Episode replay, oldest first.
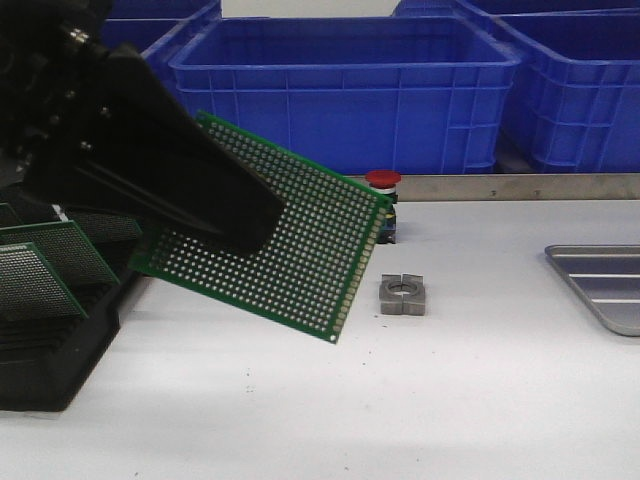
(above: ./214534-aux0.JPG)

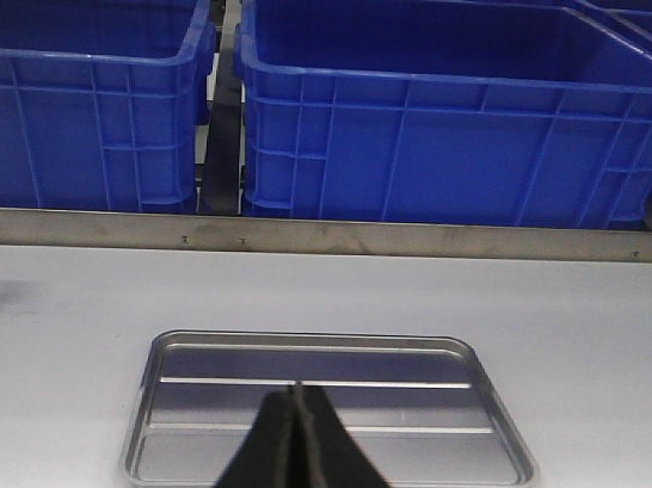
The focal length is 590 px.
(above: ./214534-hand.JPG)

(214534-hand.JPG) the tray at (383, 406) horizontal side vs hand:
Right.
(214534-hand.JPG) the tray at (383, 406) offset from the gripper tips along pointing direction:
23.8 cm.
